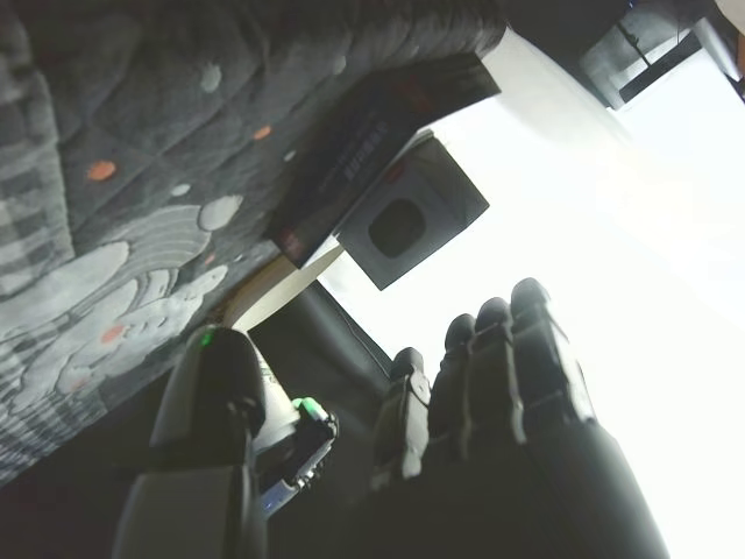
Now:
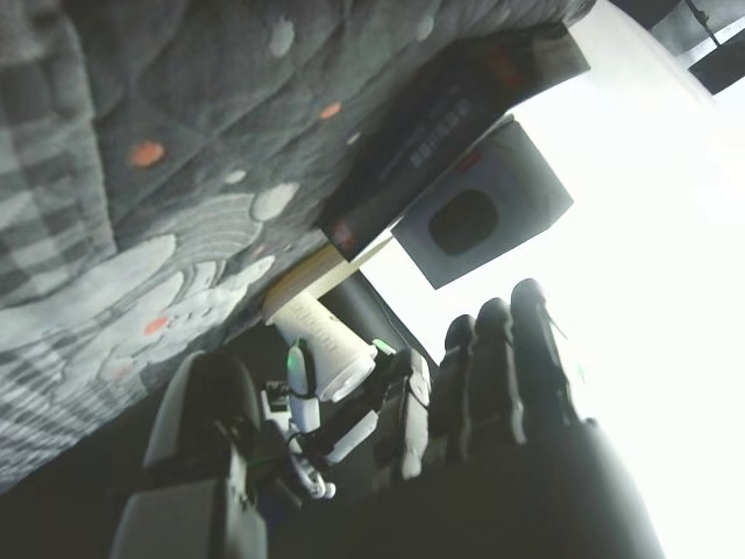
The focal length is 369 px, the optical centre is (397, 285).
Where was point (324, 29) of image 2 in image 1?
[246, 70]
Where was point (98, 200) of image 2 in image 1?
[59, 209]
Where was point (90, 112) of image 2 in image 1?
[55, 138]
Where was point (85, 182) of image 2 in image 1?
[49, 193]
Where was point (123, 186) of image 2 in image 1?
[82, 198]
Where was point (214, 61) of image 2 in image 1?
[155, 97]
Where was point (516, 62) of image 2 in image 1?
[427, 88]
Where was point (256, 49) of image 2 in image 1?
[189, 87]
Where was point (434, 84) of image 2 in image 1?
[357, 108]
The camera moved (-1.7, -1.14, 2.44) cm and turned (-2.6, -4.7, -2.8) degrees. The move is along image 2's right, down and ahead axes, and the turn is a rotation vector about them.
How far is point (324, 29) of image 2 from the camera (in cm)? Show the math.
Match in image 1: (246, 70)
Lens distortion: small
Corrected for the turn = (246, 70) rotated by (2.6, 4.7, 2.8) degrees = (288, 47)
Disparity in x = 288 - 324 = -36 px
Pixels from centre = 288 - 397 = -109 px
Depth = (focal length * move right - pixels from centre * move ahead) / disparity = (369 * (-1.7) - (-109) * 2.44) / (-36) = (-627.3 - (-265.96)) / (-36) = -361.34 / (-36) = 10.0 cm
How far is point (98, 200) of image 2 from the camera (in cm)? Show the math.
Match in image 1: (59, 209)
Lens distortion: too large to triangulate
Depth ≈ 8.8 cm
